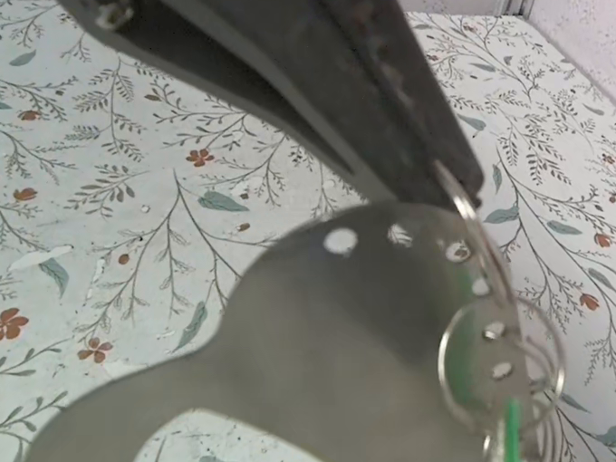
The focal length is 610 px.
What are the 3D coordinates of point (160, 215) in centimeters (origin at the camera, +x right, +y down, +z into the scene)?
(-8.7, -1.2, 44.9)

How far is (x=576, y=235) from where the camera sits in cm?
47.0

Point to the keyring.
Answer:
(319, 331)

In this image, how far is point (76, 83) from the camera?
21.33 inches

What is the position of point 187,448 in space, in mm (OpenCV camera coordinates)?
(-52, 98, 337)

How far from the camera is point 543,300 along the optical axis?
418 millimetres

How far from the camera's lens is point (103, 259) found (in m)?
0.42

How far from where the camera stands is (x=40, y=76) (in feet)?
1.79

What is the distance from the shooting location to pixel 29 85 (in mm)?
536

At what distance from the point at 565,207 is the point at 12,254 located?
1.268 feet

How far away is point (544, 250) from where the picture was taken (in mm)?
453

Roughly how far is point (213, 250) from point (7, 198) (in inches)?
4.88

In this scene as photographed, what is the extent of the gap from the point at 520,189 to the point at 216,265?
25.3 cm

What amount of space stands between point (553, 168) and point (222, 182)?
0.29 meters

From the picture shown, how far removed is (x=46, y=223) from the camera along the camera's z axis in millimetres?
437
